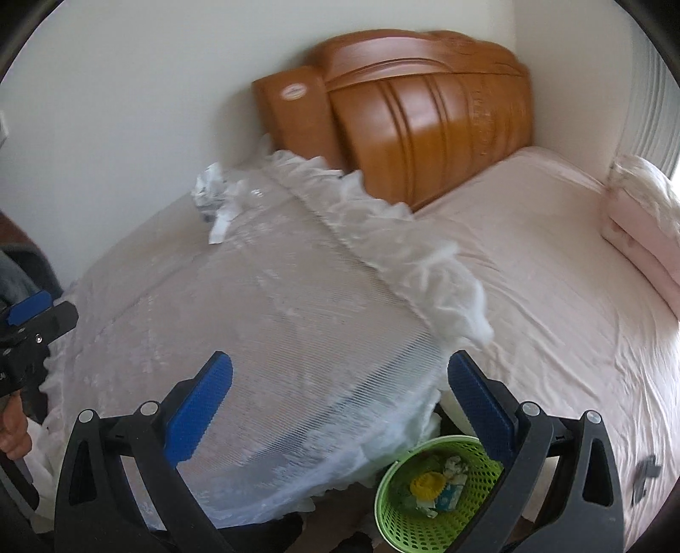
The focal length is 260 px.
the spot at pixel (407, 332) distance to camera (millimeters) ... 243
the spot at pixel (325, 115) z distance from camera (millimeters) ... 515
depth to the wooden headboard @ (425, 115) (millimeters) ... 620
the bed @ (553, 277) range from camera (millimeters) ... 584
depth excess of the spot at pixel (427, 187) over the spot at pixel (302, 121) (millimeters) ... 278
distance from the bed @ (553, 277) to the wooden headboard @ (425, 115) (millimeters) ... 603
